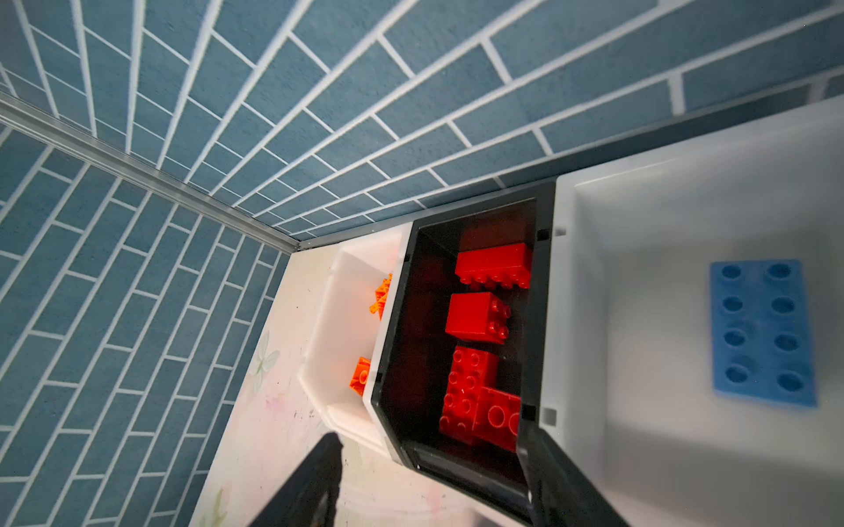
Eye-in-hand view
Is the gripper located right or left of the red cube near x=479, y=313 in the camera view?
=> Left
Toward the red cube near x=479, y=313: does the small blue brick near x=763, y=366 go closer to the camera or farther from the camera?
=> Farther
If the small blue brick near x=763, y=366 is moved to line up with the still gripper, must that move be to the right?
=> No
